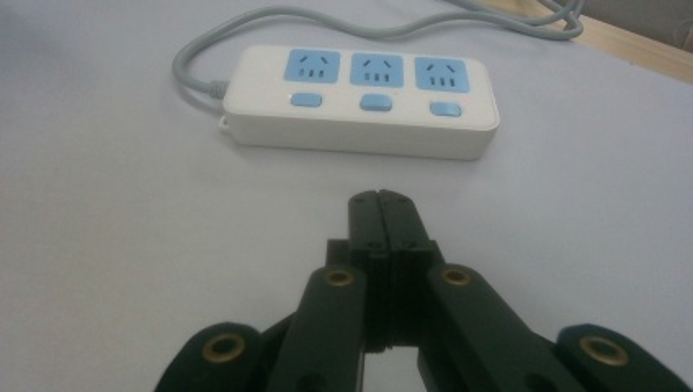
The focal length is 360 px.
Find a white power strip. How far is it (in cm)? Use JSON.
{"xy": [396, 103], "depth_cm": 21.6}
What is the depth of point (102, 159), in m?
0.222
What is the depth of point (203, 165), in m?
0.222
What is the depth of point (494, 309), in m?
0.063
